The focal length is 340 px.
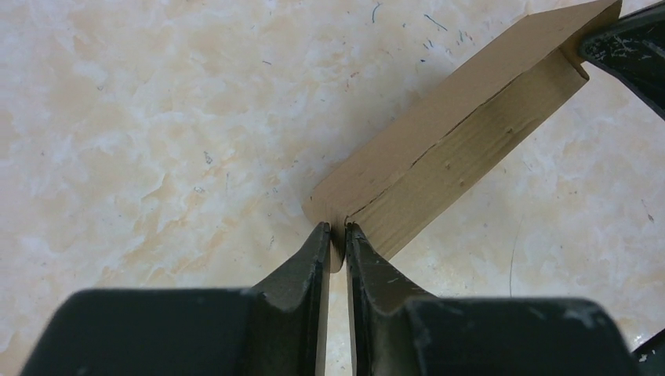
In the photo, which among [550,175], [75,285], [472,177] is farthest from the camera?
[550,175]

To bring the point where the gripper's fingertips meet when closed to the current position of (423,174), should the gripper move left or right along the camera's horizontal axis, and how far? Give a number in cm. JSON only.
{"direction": "right", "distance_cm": 4.3}

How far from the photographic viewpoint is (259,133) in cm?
26.9

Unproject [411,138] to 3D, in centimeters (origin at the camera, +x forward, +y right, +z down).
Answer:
(18.1, 3.9, -2.7)

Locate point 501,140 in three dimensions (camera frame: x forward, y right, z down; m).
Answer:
(0.191, 0.093, -0.027)

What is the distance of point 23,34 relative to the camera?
10.04 inches

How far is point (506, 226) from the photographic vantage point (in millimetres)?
285

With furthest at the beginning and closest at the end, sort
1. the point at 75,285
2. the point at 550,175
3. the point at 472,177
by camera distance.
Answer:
the point at 550,175, the point at 75,285, the point at 472,177

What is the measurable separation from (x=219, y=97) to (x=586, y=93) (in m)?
0.326

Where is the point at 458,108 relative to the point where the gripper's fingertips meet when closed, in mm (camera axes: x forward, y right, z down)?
(29, 64, -61)

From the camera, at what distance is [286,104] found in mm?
274

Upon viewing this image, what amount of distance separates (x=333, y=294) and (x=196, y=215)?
0.121m

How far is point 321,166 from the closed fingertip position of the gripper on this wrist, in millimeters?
128

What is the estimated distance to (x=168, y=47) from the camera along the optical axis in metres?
0.267

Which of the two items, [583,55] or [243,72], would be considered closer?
[583,55]

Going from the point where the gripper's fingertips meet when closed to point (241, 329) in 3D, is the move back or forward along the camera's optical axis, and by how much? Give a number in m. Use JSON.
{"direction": "back", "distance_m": 0.114}

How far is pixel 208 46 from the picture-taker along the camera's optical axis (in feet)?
0.890

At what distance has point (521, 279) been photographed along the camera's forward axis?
0.923 feet

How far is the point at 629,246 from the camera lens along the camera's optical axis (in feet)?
0.971

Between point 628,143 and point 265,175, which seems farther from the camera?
point 628,143

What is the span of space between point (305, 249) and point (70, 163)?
0.237 meters

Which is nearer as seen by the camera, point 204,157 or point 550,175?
point 204,157

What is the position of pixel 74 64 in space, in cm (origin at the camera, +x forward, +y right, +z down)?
(25.8, -20.2, -9.5)

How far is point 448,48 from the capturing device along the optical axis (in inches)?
11.66

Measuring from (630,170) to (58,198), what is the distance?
0.476 meters

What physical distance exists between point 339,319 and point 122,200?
186 mm

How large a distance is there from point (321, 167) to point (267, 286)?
194 millimetres
